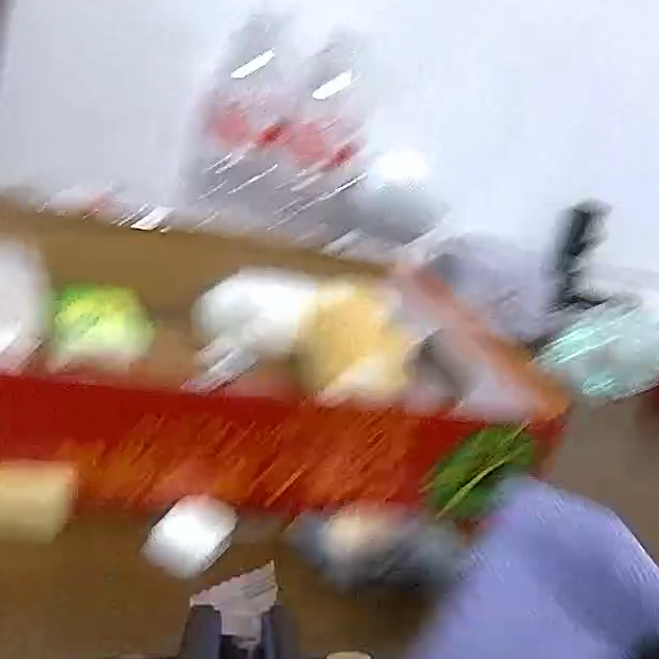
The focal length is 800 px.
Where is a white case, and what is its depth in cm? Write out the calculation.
Pixel: (191, 538)
Edge pixels: (166, 511), (216, 560)
Apparent size = √((216 - 166)² + (560 - 511)²) = 70 px
Actual size ≈ 2.8 cm
Depth = focal length × actual size / apparent size = 800 × 2.8 / 70 = 32.0 cm
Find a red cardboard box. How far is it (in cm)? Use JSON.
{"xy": [144, 440], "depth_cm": 30.4}
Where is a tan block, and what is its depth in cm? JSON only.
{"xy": [27, 501], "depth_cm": 29.3}
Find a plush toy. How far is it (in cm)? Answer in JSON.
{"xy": [314, 328], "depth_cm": 46.1}
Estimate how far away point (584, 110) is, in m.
0.660
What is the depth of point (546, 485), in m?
0.451
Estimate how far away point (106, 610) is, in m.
0.278
